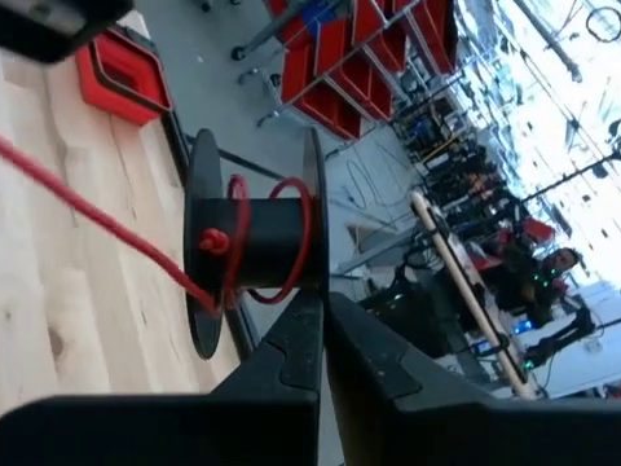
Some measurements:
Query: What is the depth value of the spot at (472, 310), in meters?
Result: 2.139 meters.
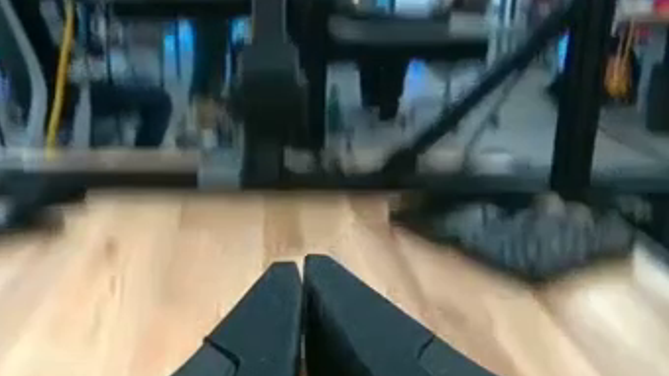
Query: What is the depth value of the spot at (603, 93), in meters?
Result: 0.773 meters.
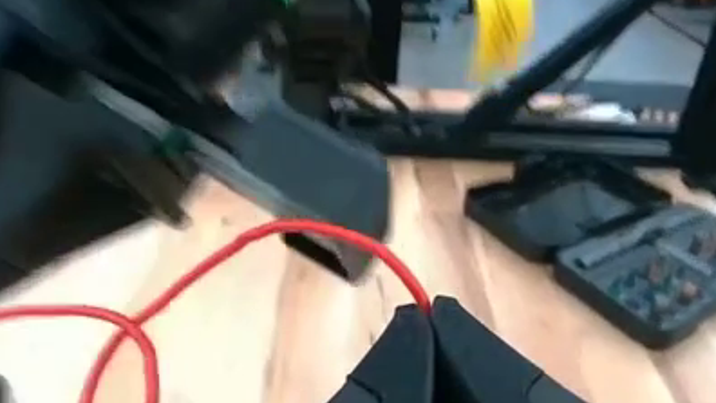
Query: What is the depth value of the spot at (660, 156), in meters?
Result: 0.541 meters.
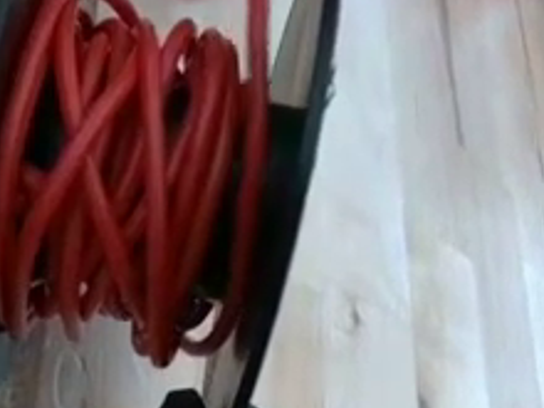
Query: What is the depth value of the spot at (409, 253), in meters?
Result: 0.248 meters.
